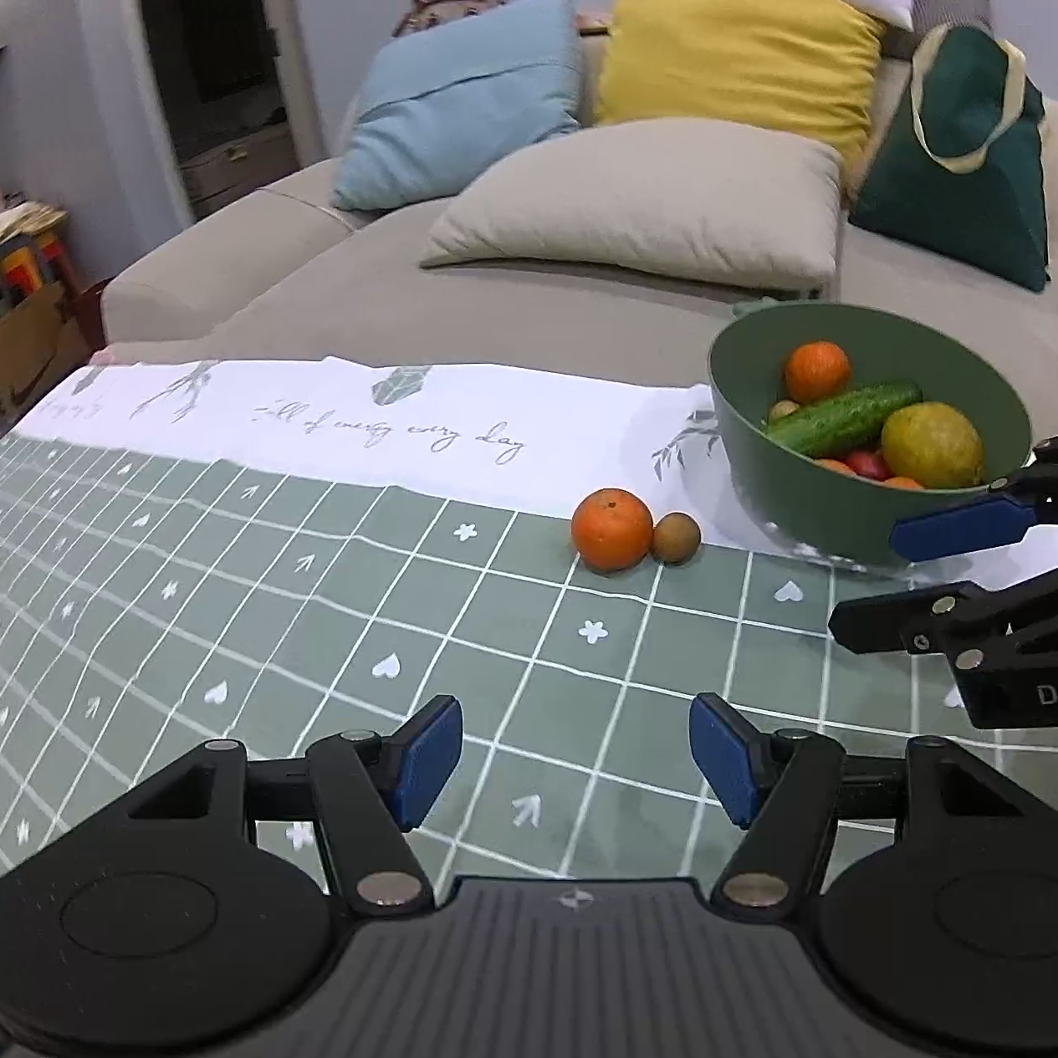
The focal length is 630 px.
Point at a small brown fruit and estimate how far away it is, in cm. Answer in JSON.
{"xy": [675, 538], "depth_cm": 32.8}
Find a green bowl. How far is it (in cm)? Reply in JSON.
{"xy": [754, 467], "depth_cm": 30.4}
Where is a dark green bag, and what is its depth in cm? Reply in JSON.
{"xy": [956, 168], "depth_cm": 48.3}
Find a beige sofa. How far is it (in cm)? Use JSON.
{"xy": [571, 302], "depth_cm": 56.4}
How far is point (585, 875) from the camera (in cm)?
23.2
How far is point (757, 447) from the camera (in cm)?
28.9
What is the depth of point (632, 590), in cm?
33.3
